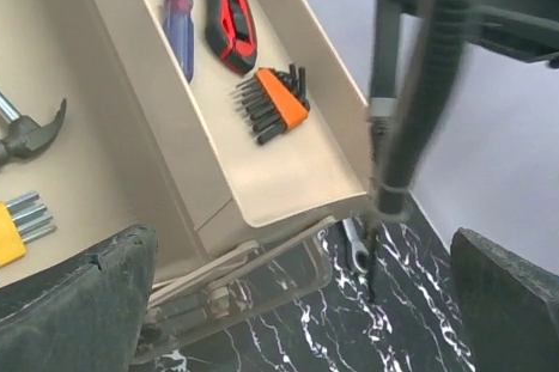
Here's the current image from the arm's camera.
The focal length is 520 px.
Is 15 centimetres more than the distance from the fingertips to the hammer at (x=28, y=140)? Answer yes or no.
No
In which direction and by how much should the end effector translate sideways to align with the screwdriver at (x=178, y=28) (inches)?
It comes to 3.4 inches left.
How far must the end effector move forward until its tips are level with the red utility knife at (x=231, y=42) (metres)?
Approximately 0.233 metres.
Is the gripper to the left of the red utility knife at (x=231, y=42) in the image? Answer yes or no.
No
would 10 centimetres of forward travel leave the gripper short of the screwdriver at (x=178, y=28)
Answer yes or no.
Yes
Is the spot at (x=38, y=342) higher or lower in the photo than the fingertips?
In the photo, the spot at (x=38, y=342) appears lower than the fingertips.
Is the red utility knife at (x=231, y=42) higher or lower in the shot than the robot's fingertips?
The red utility knife at (x=231, y=42) is higher in the shot.
